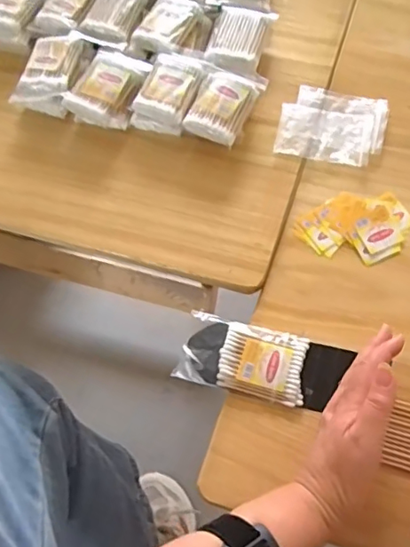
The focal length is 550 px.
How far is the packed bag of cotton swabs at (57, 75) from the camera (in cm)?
62.5
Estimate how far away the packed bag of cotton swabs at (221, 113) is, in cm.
60.0
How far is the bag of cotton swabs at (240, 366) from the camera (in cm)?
50.0
